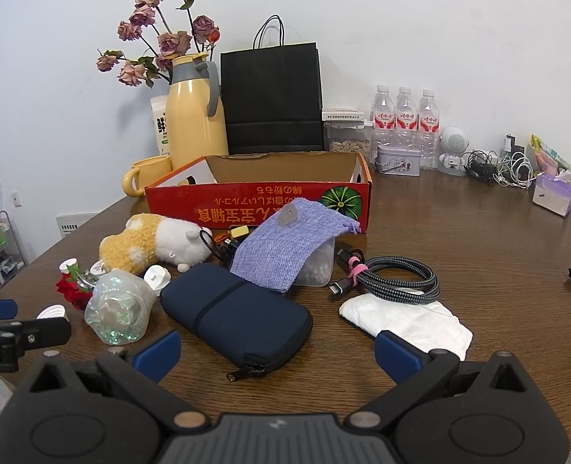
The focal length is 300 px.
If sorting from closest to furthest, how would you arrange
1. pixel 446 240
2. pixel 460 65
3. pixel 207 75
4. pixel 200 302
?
1. pixel 200 302
2. pixel 446 240
3. pixel 207 75
4. pixel 460 65

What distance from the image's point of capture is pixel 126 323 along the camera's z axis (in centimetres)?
21.3

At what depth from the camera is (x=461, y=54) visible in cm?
62.5

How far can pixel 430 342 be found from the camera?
0.648ft

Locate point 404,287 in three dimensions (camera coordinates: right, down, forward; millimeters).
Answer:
(107, 48, 250)

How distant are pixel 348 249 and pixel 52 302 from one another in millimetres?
380

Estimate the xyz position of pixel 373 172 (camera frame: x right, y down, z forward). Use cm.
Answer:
(21.4, -14.8, 70.2)

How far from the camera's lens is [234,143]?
75.8cm

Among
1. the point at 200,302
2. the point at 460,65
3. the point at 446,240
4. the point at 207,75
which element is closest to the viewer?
the point at 200,302

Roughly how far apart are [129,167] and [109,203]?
200 mm

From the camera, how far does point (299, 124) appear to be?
70.4cm

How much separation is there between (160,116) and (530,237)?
2.771 feet

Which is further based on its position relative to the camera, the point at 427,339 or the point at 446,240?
the point at 446,240

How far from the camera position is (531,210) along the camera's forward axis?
1.576 ft

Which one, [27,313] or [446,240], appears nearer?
[27,313]

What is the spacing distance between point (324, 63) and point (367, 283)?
69.8 centimetres

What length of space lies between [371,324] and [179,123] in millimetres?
579

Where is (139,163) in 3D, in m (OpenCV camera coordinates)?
(-0.360, -0.178, 0.664)

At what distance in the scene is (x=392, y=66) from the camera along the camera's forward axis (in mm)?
693

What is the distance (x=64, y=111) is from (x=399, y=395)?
1.36 metres

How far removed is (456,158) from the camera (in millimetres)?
713

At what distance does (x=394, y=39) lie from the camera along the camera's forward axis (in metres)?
0.66

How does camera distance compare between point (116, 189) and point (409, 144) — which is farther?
point (116, 189)
